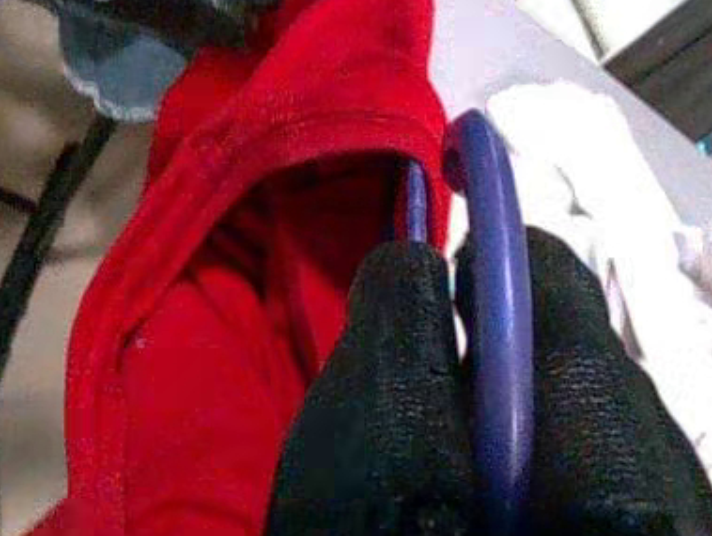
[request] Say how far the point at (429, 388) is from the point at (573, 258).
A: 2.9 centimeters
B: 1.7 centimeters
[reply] A
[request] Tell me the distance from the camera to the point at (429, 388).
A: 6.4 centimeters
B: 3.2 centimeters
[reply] A
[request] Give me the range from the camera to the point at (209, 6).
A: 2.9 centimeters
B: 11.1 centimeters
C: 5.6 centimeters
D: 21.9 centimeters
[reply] D
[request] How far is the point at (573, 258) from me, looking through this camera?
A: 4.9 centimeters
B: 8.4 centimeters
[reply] B
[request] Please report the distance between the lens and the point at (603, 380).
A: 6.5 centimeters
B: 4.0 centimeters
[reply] A
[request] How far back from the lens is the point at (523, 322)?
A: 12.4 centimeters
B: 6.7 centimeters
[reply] B
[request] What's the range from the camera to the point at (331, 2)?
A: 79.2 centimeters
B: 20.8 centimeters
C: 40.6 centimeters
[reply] B
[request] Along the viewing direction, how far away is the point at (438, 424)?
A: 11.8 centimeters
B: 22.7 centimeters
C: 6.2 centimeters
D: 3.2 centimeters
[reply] C
